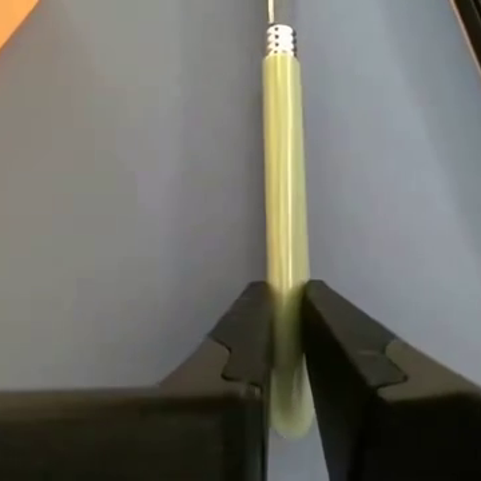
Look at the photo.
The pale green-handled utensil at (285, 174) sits 3.4 cm from the gripper's fingertips.
